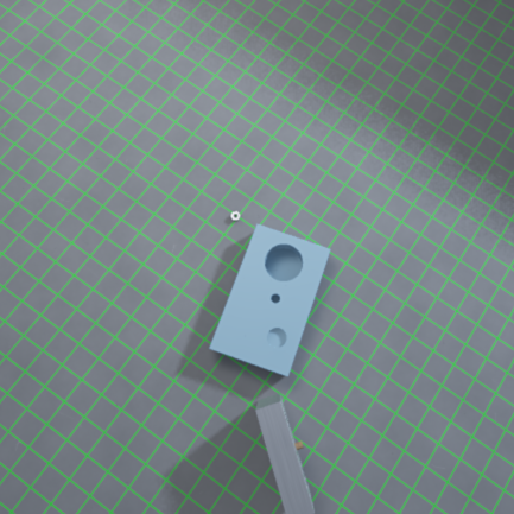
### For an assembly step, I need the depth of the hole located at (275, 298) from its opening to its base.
10 millimetres

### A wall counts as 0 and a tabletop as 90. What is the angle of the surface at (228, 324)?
90°

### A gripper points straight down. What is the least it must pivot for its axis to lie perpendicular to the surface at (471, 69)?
0°

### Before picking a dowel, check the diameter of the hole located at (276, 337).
22 millimetres

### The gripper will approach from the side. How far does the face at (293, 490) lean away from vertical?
90°

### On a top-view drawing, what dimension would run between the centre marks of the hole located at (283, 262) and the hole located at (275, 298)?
43 millimetres

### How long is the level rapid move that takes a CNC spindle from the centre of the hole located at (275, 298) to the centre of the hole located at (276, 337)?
44 millimetres

